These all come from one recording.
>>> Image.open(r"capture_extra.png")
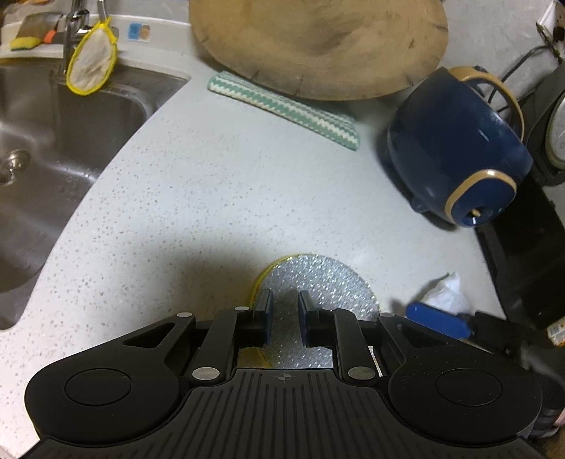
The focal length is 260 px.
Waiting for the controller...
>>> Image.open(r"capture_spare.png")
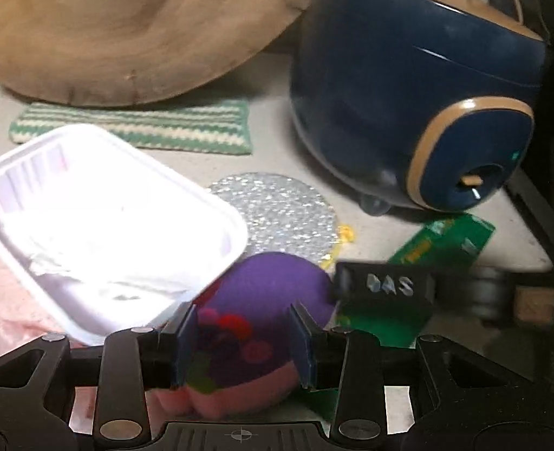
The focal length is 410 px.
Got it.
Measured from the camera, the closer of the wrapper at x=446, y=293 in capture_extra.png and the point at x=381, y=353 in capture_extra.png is the point at x=381, y=353 in capture_extra.png.
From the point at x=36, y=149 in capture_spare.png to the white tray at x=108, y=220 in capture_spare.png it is 75mm.
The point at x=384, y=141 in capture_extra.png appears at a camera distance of 434mm.
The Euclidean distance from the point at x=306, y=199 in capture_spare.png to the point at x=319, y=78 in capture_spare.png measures 93mm.
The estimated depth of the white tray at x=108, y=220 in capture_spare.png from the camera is 279mm.
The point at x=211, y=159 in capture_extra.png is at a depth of 248mm.
